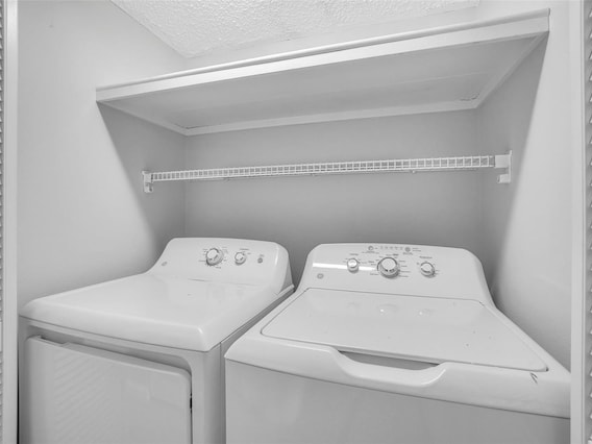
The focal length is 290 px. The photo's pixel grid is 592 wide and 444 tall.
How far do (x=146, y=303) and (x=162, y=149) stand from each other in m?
1.09

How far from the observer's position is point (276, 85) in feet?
4.13

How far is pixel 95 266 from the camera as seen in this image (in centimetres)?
133

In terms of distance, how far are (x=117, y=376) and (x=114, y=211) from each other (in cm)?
88

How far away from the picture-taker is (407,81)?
121 cm

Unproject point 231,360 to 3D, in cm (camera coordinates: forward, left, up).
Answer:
(73, 16, -35)

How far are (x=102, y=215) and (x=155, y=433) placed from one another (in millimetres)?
1005

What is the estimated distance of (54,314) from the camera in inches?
36.7

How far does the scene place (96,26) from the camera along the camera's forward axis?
4.39ft

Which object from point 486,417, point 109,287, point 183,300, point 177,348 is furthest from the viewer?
point 109,287

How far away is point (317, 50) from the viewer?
103 cm

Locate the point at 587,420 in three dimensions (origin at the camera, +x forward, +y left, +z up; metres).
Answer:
(0.49, -0.49, -0.33)

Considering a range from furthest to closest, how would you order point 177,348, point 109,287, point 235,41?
point 235,41 > point 109,287 > point 177,348

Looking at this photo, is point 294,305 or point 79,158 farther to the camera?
point 79,158

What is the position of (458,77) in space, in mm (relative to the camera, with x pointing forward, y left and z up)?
(1167, -649, 577)

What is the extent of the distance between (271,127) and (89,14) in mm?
969

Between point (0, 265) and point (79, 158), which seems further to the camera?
point (79, 158)

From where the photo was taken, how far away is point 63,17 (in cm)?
119

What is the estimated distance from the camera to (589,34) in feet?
1.59

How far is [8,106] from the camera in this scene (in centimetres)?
85

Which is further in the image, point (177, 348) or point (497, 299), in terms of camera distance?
point (497, 299)

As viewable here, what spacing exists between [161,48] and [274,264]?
1452mm

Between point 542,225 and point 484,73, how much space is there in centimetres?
65
